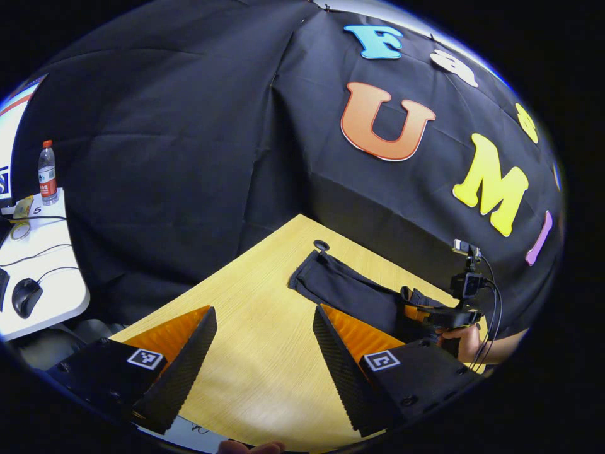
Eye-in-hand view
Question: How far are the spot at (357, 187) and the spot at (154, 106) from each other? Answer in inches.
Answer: 28.0 in.

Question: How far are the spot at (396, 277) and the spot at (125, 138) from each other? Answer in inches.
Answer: 39.1 in.

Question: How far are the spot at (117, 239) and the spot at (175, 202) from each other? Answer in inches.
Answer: 11.8 in.

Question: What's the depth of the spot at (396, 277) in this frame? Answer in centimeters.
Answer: 61.8 cm.

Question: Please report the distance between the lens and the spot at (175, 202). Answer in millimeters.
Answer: 599 mm.

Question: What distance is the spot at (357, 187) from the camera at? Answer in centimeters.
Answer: 65.6 cm.

